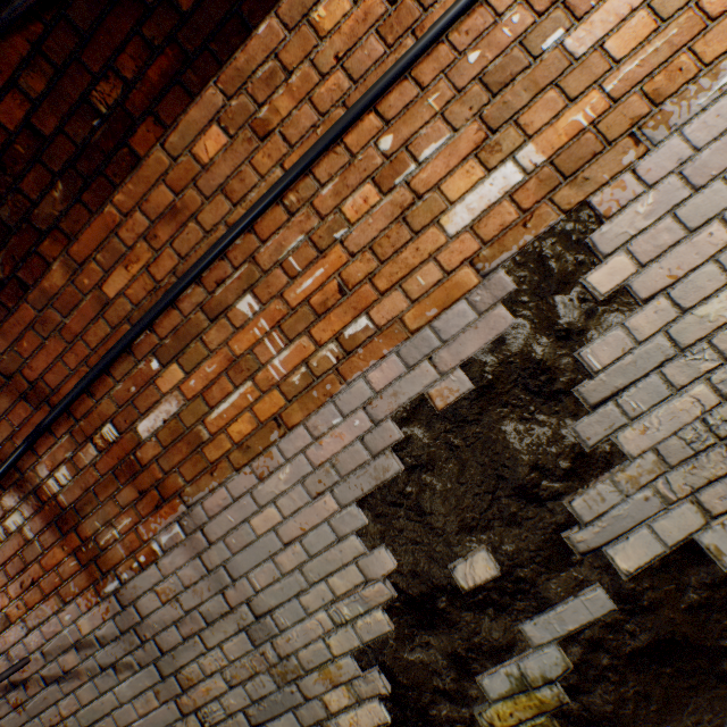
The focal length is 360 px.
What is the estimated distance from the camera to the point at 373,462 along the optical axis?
1.37 m

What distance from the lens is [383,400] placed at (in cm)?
137

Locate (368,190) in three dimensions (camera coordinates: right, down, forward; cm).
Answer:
(2, -64, 134)

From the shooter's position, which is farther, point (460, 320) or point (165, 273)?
point (165, 273)

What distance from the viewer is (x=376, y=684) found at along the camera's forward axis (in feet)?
4.58

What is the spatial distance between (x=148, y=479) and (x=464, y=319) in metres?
1.55

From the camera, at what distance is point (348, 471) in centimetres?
142

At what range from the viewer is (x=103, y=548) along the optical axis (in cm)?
175

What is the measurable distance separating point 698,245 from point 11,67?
2.41m

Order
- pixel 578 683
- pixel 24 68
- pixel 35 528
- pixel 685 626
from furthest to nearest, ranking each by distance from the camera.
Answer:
pixel 35 528 → pixel 24 68 → pixel 578 683 → pixel 685 626

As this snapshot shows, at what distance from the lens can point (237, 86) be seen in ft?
4.42

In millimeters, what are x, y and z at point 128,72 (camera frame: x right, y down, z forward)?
(-864, -1073, 1339)

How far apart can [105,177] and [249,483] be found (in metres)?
1.37

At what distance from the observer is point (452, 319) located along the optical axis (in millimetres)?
1300

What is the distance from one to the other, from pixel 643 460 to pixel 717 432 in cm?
22

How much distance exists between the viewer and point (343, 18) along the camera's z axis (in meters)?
1.27

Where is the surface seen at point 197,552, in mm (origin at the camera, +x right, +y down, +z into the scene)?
(-740, 841, 1617)

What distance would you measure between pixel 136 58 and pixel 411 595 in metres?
2.22

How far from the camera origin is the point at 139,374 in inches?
64.0

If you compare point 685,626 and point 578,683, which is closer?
point 685,626

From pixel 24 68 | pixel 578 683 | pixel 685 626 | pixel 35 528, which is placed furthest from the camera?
pixel 35 528

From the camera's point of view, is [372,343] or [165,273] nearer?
[372,343]

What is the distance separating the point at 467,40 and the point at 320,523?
182 cm
